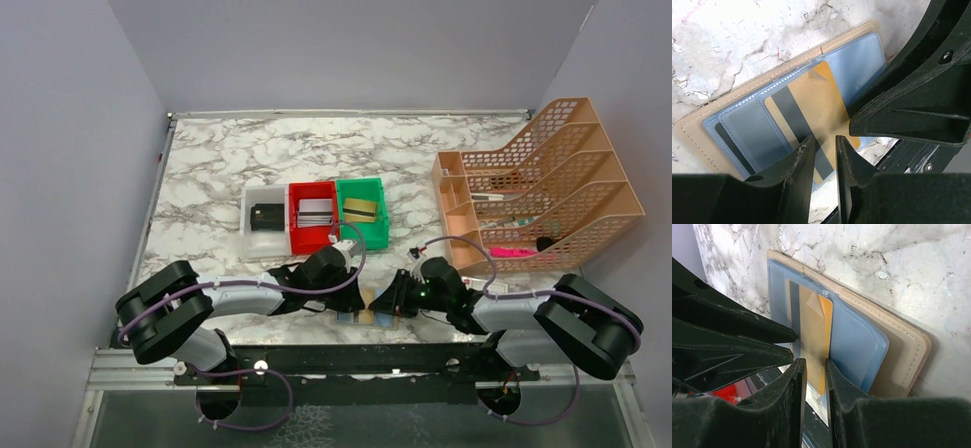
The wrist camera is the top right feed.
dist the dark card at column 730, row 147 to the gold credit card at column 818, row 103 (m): 0.064
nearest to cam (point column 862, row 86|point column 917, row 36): point column 917, row 36
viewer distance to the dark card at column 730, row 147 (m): 0.128
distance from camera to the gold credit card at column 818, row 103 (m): 0.151
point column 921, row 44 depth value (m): 0.135
